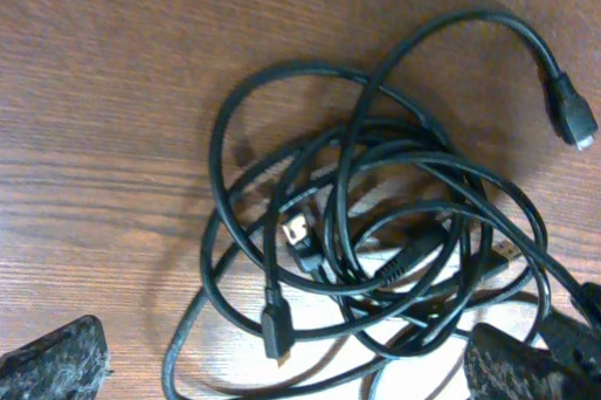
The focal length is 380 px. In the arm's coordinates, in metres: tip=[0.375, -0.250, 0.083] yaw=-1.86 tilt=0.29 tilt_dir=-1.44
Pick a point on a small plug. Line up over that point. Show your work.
Small plug: at (571, 114)
Going straight down, the gripper lands at: (245, 225)
Gap right in the image ~ 0.169 m
Gap up in the image ~ 0.045 m
Image right, in the arm's axes = (cos(yaw), sin(yaw)) = (cos(-1.86), sin(-1.86)) = (-0.285, -0.958)
Image up, in the arm's axes = (-sin(yaw), cos(yaw)) = (0.958, -0.285)
Move = gap right * image right + gap up * image up = 0.169 * (-0.285, -0.958) + 0.045 * (0.958, -0.285) = (-0.005, -0.175) m
Target = tip + move = (0.375, -0.250) + (-0.005, -0.175) = (0.370, -0.425) m
Length of the move = sqrt((-0.005)**2 + (-0.175)**2) = 0.175 m
Lined up before the move (within 0.02 m)? 0.175 >= 0.02, so no
